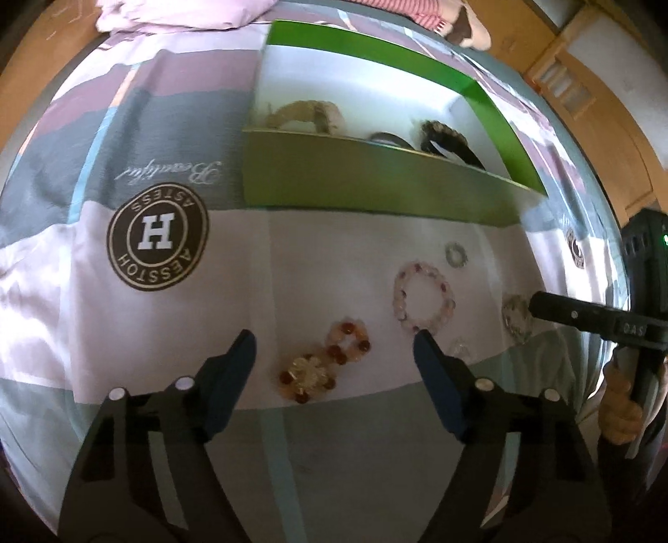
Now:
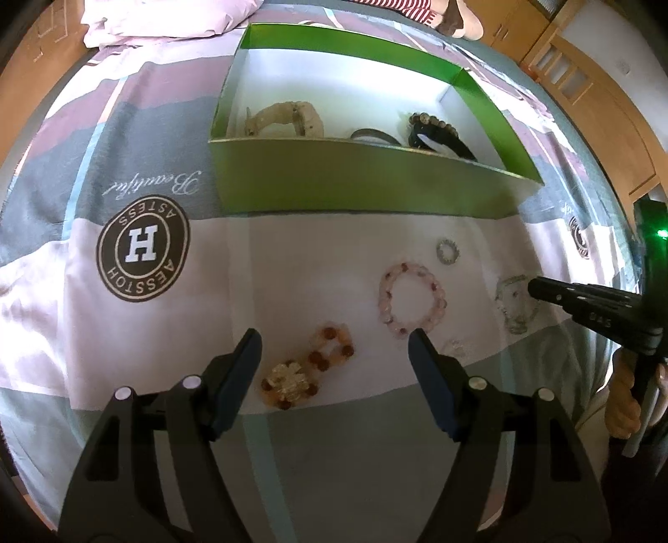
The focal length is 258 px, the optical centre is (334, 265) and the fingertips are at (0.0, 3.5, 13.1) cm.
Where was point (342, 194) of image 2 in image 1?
[363, 193]
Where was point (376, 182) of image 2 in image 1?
[397, 184]
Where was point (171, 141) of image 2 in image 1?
[189, 130]
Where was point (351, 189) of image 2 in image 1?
[372, 189]
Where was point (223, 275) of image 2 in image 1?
[243, 267]
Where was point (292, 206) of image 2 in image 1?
[312, 202]
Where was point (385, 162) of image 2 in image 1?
[402, 165]
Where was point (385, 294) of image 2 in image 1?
[399, 292]
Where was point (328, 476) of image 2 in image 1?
[341, 472]
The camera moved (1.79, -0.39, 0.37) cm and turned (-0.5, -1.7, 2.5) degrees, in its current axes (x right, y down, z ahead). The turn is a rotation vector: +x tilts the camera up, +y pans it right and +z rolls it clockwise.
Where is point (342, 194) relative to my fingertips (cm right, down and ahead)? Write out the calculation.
Match in image 1: (363, 193)
Lens distortion: small
With the camera's turn undone = (363, 193) rotated by (0.5, 1.7, -2.5) degrees = (368, 189)
Parallax in x = 368 - 342 = 26 px
Pixels from centre = 368 - 334 = 34 px
Depth = (focal length · move right - pixels from centre · move ahead) / parallax = (258 · 1.79 - 34 · 0.37) / 26 = (461.82 - 12.58) / 26 = 449.24 / 26 = 17.3 cm
Right of the camera ≈ 0.6 cm
Down from the camera ≈ -4.9 cm
From the fingertips = (right, down, depth) - fingertips = (0.6, -4.9, 17.3) - (0.0, 3.5, 13.1) = (0.6, -8.4, 4.2) cm
Between the fingers? no
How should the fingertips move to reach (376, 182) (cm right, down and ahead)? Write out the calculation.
Match in image 1: (397, 184)
Lens distortion: small
With the camera's turn undone = (397, 184) rotated by (0.5, 1.7, -2.5) degrees = (402, 178)
Parallax in x = 402 - 376 = 26 px
Pixels from centre = 402 - 334 = 68 px
Depth = (focal length · move right - pixels from centre · move ahead) / parallax = (258 · 1.79 - 68 · 0.37) / 26 = (461.82 - 25.16) / 26 = 436.66 / 26 = 16.8 cm
Right of the camera ≈ 2.9 cm
Down from the camera ≈ -5.7 cm
From the fingertips = (right, down, depth) - fingertips = (2.9, -5.7, 16.8) - (0.0, 3.5, 13.1) = (2.9, -9.2, 3.7) cm
Between the fingers? no
